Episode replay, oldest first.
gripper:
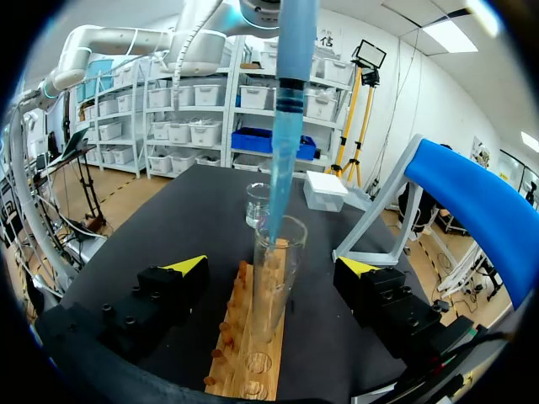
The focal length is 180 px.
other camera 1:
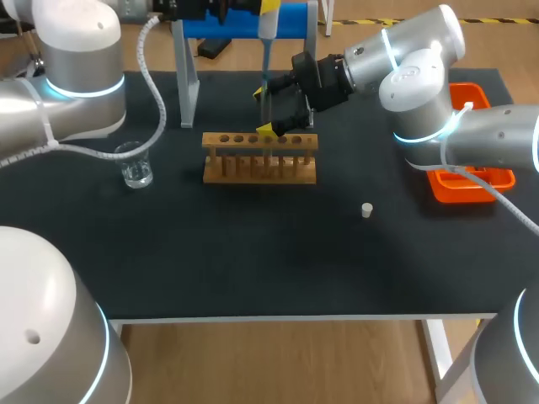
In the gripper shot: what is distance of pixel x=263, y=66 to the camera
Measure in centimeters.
Around 141.7 centimetres.

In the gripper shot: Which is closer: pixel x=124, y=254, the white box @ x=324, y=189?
Pixel x=124, y=254 is closer to the camera.

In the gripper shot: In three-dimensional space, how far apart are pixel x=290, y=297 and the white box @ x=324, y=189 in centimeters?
I get 29.6 centimetres.

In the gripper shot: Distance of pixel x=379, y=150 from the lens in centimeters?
Close to 210.4 centimetres.

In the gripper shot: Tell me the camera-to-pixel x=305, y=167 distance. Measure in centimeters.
Around 222.4 centimetres.

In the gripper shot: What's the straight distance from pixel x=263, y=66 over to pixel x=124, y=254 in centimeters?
Somewhere around 184.6 centimetres.

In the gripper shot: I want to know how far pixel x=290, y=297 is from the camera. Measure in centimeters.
24.5 centimetres, roughly.

